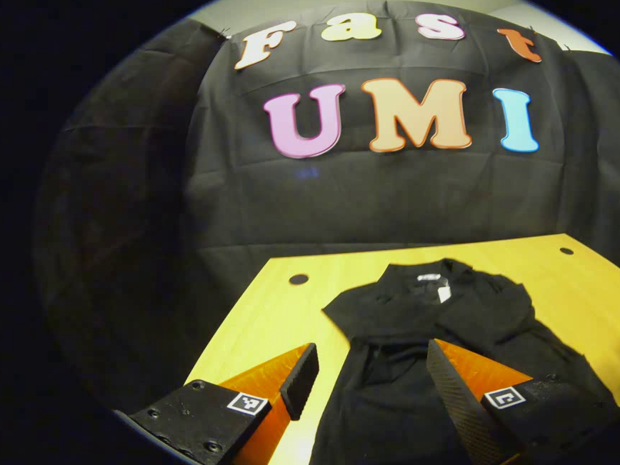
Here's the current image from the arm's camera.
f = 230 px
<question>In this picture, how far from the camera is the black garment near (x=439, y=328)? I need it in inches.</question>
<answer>~10.6 inches.</answer>
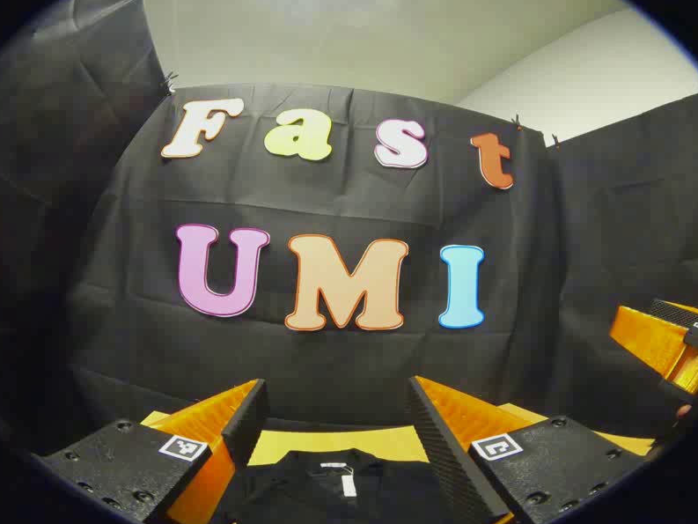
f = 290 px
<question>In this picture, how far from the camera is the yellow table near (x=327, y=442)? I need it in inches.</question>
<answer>~21.8 inches.</answer>
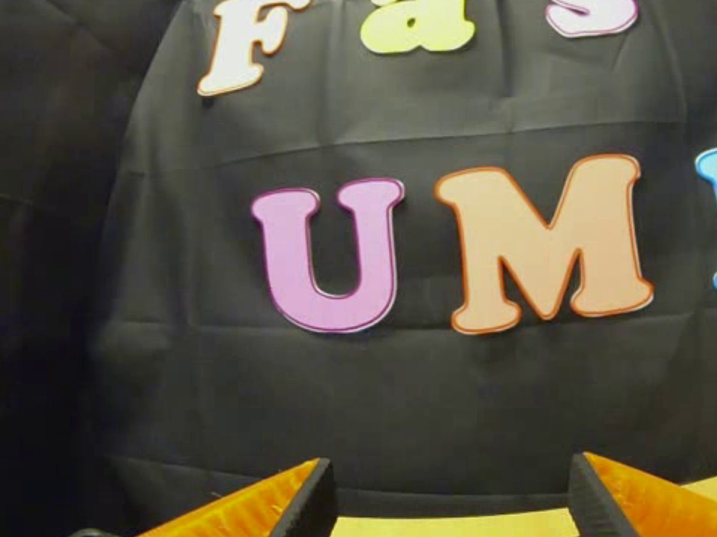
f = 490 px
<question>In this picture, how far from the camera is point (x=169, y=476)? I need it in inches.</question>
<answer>~32.7 inches.</answer>
